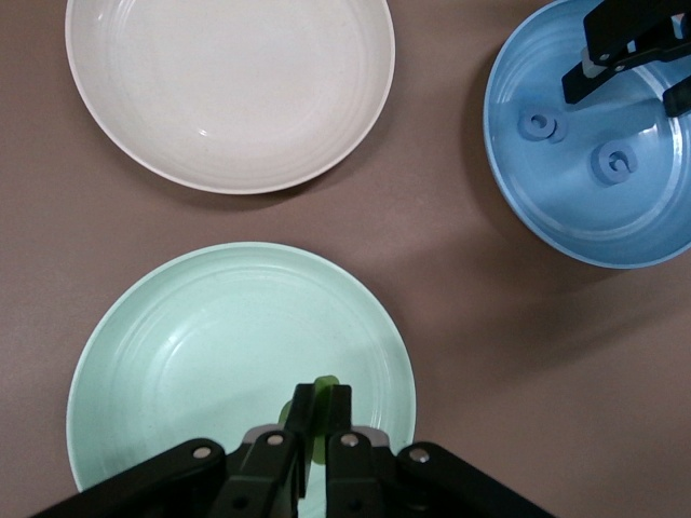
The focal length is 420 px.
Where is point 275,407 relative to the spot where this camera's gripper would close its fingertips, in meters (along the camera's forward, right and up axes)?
(0.102, -0.036, -0.029)

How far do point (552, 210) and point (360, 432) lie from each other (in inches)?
9.58

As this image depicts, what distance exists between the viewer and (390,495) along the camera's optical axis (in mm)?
106

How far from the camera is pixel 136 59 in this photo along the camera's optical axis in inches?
10.51

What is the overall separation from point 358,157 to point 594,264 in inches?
6.92

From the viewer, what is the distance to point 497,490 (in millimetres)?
97

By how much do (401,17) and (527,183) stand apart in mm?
151

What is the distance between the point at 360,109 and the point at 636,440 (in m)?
0.31

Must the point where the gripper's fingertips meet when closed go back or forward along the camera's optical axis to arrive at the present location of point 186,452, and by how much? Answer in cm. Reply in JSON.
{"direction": "back", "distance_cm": 5.0}

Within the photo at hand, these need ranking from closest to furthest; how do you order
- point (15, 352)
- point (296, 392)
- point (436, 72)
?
1. point (296, 392)
2. point (15, 352)
3. point (436, 72)

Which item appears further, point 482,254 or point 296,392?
point 482,254

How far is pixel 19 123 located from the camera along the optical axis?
0.26m

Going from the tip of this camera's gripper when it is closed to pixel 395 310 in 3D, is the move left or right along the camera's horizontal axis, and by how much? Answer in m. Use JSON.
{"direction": "right", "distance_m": 0.042}

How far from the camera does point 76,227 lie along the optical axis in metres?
0.26

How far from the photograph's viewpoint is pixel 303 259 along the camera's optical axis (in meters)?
0.25

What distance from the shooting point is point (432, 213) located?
0.961 feet

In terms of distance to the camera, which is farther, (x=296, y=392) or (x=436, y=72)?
(x=436, y=72)

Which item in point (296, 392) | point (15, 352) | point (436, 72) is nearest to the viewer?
point (296, 392)

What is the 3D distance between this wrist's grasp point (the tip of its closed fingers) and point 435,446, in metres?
0.06

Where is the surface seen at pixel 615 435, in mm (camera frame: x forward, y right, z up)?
(302, 195, -125)

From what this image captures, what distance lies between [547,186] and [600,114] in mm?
74

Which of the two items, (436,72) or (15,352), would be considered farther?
(436,72)

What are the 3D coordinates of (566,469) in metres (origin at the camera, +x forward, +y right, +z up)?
(0.295, 0.154, -0.147)

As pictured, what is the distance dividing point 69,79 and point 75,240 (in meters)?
0.10

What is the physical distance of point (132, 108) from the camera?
25.9cm

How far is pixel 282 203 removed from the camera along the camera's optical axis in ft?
0.91

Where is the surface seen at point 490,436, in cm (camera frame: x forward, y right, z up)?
(28.8, 9.8, -12.0)
